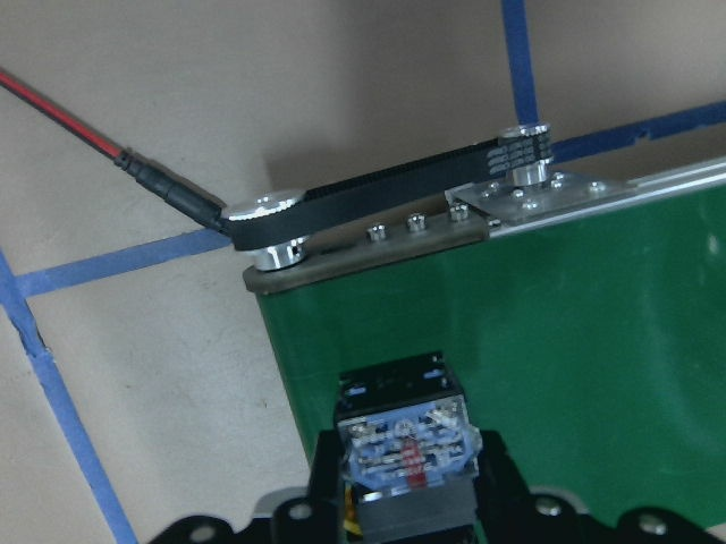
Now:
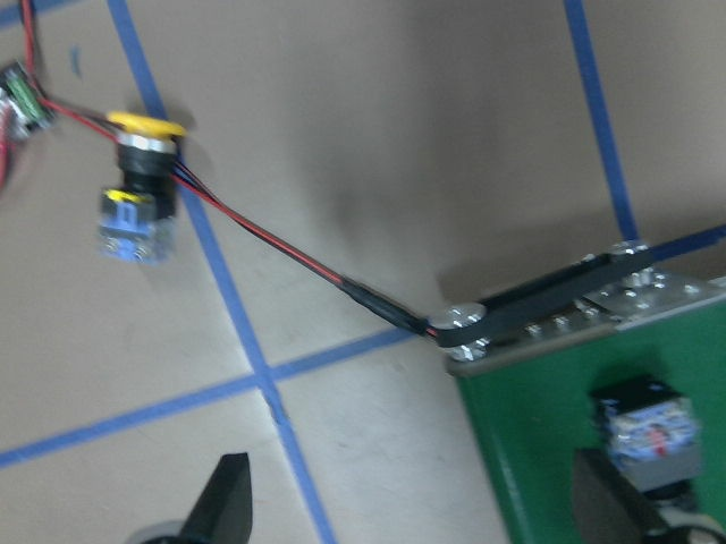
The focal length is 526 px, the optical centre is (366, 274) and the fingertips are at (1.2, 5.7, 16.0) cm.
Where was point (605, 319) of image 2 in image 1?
[476, 220]
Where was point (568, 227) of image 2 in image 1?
[449, 105]
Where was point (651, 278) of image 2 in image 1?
[547, 173]
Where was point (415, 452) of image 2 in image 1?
[231, 396]
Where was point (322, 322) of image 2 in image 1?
[97, 215]
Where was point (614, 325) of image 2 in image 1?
[488, 230]
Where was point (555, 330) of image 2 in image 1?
[406, 233]
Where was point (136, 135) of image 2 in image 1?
out of view
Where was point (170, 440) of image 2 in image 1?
out of view
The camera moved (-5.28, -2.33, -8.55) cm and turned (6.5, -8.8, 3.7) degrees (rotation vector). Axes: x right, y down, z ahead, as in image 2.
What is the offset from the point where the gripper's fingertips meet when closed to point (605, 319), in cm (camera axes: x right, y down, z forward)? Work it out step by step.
Match in image 1: (476, 220)
Lens distortion: small
With the camera's turn undone = (476, 220) rotated by (-6.5, 8.8, -3.7) degrees = (561, 269)
Shift in y = 269 − 319 = -50 px
Pixels from centre = 269 − 274 = -5 px
Depth = (focal length × move down − pixels from centre × move ahead) / shift = (526 × (-2.33) − (-5) × (-8.55)) / (-50) = (-1225.58 − 42.75) / (-50) = -1268.33 / (-50) = 25.4 cm
Right of the camera = (x − centre x) × depth / focal length = (605 − 366) × 25.4 / 526 = 11.5 cm
Down from the camera = (y − centre y) × depth / focal length = (319 − 274) × 25.4 / 526 = 2.2 cm
From the fingertips = (right, down, depth) − fingertips = (11.5, 2.2, 25.4) − (1.2, 5.7, 16.0) = (10.3, -3.5, 9.4) cm
Between the fingers? no
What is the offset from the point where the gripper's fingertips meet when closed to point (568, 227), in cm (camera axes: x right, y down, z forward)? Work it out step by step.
Match in image 1: (449, 105)
Lens distortion: small
With the camera's turn undone = (449, 105) rotated by (-6.5, 8.8, -3.7) degrees = (521, 157)
Shift in y = 157 − 227 = -70 px
Pixels from centre = 157 − 274 = -117 px
Depth = (focal length × move down − pixels from centre × move ahead) / shift = (526 × (-2.33) − (-117) × (-8.55)) / (-70) = (-1225.58 − 1000.35) / (-70) = -2225.93 / (-70) = 31.8 cm
Right of the camera = (x − centre x) × depth / focal length = (568 − 366) × 31.8 / 526 = 12.2 cm
Down from the camera = (y − centre y) × depth / focal length = (227 − 274) × 31.8 / 526 = -2.8 cm
From the fingertips = (right, down, depth) − fingertips = (12.2, -2.8, 31.8) − (1.2, 5.7, 16.0) = (11.0, -8.5, 15.8) cm
Between the fingers? no
